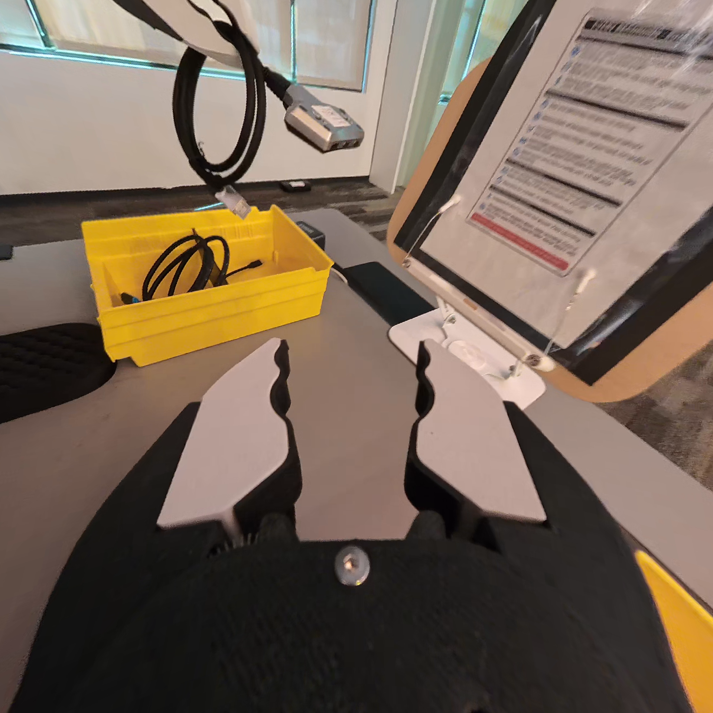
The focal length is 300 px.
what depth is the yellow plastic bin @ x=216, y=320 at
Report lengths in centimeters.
39.3
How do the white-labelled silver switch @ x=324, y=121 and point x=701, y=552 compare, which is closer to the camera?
white-labelled silver switch @ x=324, y=121
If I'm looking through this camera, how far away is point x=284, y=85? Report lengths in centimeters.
25.4
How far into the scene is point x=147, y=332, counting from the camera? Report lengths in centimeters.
35.1
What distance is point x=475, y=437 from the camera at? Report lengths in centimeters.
7.9
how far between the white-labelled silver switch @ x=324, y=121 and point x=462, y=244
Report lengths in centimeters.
19.3
